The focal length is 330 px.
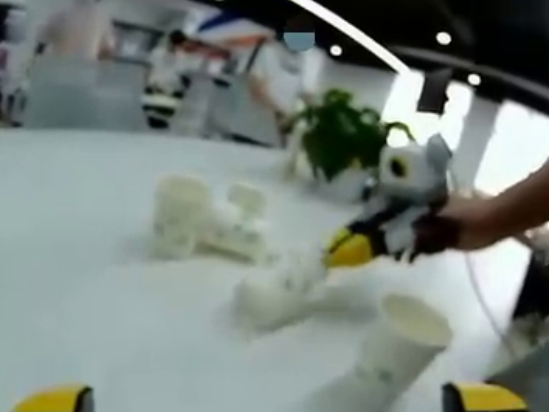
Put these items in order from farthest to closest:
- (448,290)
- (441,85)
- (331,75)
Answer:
(331,75) → (441,85) → (448,290)

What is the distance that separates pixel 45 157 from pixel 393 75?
569.5 cm

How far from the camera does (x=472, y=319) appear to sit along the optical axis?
462 mm

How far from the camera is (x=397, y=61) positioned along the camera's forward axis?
5017mm

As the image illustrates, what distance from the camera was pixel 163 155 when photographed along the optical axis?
0.880 m

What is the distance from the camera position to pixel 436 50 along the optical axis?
13.917 feet

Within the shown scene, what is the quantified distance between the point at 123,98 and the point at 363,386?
116.9 cm

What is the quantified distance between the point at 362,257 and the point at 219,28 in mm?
5606

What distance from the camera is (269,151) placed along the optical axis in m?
1.479

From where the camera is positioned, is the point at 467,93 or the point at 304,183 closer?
the point at 304,183

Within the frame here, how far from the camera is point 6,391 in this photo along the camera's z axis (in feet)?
0.477

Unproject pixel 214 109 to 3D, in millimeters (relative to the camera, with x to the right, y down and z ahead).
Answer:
(-472, -793, 2574)

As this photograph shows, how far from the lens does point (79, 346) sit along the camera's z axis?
0.705 ft

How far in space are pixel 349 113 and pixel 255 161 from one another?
421mm

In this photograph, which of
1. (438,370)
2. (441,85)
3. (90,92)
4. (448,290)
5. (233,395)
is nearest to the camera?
(233,395)

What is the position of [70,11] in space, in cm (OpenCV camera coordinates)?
(-140.0, -145.0, 171.9)

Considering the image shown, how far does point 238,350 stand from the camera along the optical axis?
274 mm

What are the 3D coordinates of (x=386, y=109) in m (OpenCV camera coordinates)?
(1.918, -1.695, 5.292)

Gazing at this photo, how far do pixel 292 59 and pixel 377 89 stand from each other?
418.9cm

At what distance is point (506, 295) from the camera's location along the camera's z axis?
0.639 metres

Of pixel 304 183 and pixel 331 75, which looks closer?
pixel 304 183

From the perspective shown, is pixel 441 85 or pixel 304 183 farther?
pixel 441 85

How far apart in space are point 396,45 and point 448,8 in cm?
176.0
